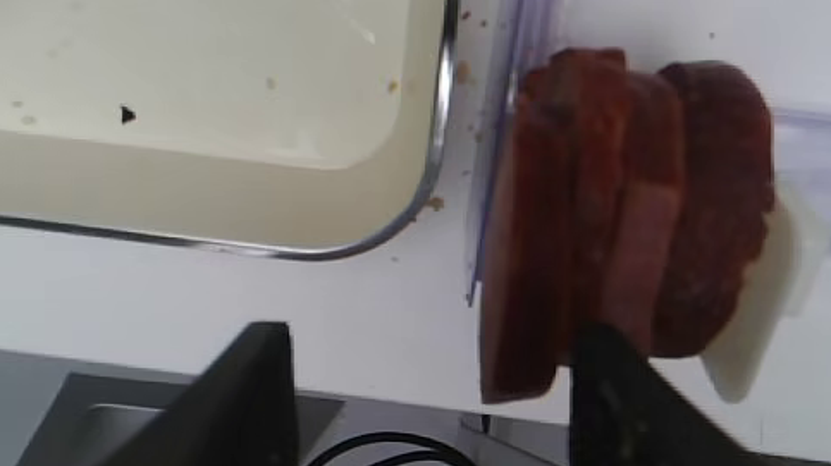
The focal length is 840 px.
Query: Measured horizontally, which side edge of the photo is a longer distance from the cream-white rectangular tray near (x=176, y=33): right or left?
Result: Right.
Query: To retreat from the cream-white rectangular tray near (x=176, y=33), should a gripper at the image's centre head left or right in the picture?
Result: Right.
